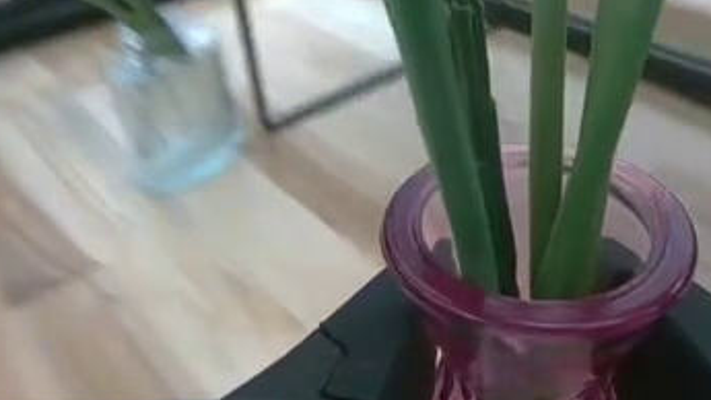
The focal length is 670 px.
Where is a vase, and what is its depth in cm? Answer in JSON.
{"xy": [174, 100], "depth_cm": 35.0}
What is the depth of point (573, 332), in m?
0.07
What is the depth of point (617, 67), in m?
0.07
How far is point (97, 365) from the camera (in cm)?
26.2
